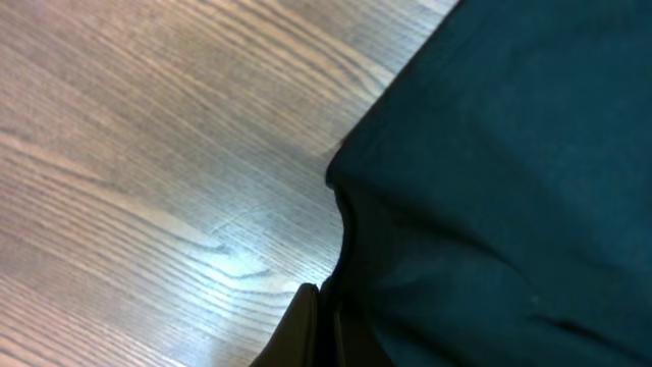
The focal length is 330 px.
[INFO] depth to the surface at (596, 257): 8.9 inches.
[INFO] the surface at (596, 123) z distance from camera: 8.1 inches.
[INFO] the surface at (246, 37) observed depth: 8.0 inches.
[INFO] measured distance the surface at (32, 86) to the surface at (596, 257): 15.8 inches.
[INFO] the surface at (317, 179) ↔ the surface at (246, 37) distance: 3.9 inches.
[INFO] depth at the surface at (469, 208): 8.7 inches.
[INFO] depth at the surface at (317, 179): 8.9 inches.
